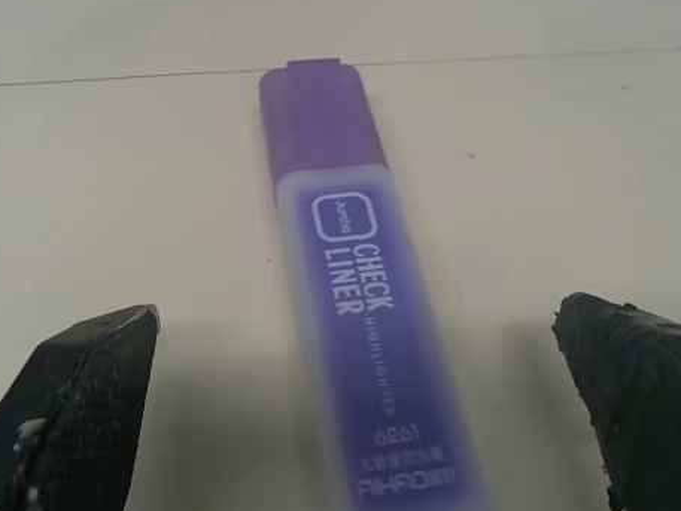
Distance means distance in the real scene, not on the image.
the point at 403,401 to the point at 610,411 dist	30 millimetres
the point at 328,446 to the point at 367,175 dist	58 millimetres
the point at 20,388 to the point at 303,502 dist	55 millimetres
camera-nearest of the point at 328,446 and the point at 75,371	the point at 75,371
the point at 303,502 depth estimate	102 millimetres
